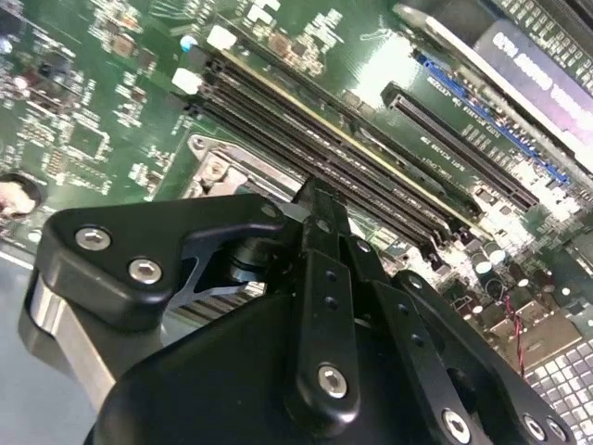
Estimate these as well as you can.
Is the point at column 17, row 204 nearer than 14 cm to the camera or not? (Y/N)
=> N.
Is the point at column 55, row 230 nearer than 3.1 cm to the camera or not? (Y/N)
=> N.
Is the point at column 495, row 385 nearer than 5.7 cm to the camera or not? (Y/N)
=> N.
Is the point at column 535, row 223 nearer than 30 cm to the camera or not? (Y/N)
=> Y.
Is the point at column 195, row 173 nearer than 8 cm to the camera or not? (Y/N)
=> N.
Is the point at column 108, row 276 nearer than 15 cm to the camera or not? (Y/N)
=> Y.
